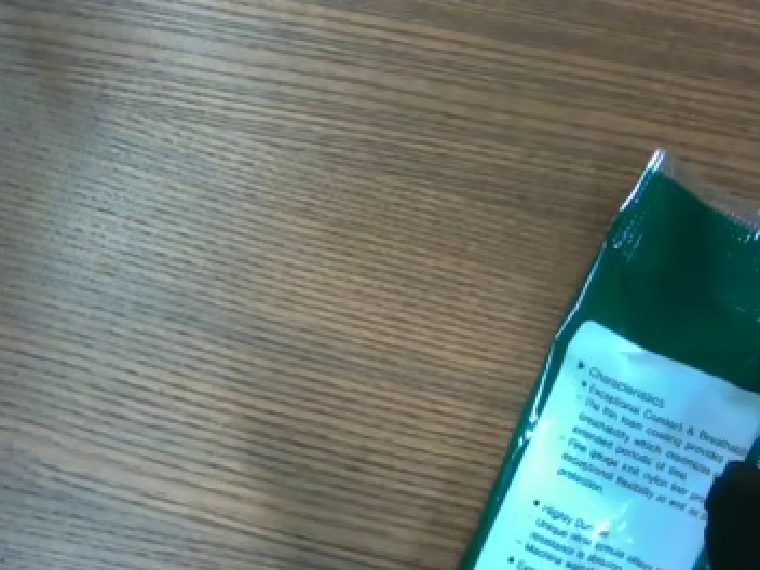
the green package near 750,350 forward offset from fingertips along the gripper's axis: 3 in
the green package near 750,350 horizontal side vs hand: right
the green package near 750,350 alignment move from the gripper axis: 4 in to the right, 1 in down
